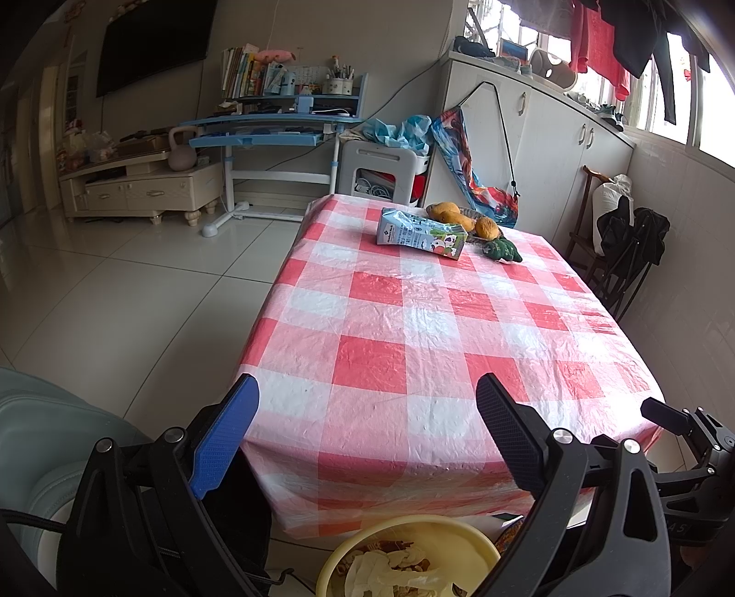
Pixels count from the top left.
What depth does the camera see point <229, 360> at?
A. 710mm
B. 352mm
C. 174mm
A. 710mm
What depth does the camera see point <441, 312> at?
A. 148mm
B. 75mm
C. 294mm
C. 294mm
What depth does the camera see point <577, 149> at?
A. 1019mm
B. 1675mm
C. 2752mm
A. 1019mm
What depth does the camera see point <390, 115> at?
A. 2277mm
B. 1263mm
B. 1263mm
